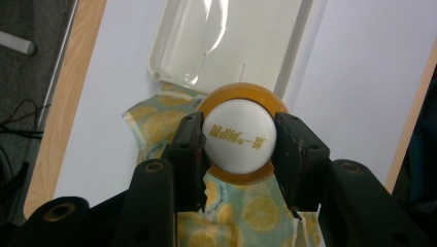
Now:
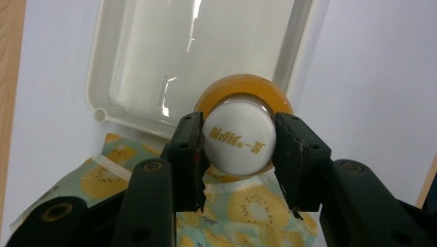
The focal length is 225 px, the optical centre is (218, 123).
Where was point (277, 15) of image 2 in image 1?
[287, 13]
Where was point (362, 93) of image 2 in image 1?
[348, 67]
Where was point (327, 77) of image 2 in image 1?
[323, 56]
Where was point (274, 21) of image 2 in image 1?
[285, 16]
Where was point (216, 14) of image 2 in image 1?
[244, 11]
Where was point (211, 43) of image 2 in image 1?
[239, 31]
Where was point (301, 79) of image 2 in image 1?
[304, 57]
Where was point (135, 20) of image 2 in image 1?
[185, 14]
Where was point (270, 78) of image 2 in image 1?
[281, 56]
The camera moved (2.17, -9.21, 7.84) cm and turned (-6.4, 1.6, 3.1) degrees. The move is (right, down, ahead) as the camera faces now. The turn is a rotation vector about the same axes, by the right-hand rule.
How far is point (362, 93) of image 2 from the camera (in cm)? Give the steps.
Match in image 1: (348, 67)
Lens distortion: small
With the camera's turn undone = (348, 67) rotated by (6.4, -1.6, -3.1) degrees = (340, 34)
Shift in y = 34 - 93 = -59 px
Pixels from centre = 34 - 123 = -89 px
Depth = (focal length * move down - pixels from centre * move ahead) / shift = (225 * (-9.21) - (-89) * 7.84) / (-59) = (-2072.25 - (-697.76)) / (-59) = -1374.49 / (-59) = 23.3 cm
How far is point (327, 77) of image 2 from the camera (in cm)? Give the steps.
Match in image 1: (323, 56)
Lens distortion: small
With the camera's turn undone = (323, 56) rotated by (6.4, -1.6, -3.1) degrees = (315, 23)
Shift in y = 23 - 77 = -54 px
Pixels from centre = 23 - 123 = -100 px
Depth = (focal length * move down - pixels from centre * move ahead) / shift = (225 * (-9.21) - (-100) * 7.84) / (-54) = (-2072.25 - (-784)) / (-54) = -1288.25 / (-54) = 23.9 cm
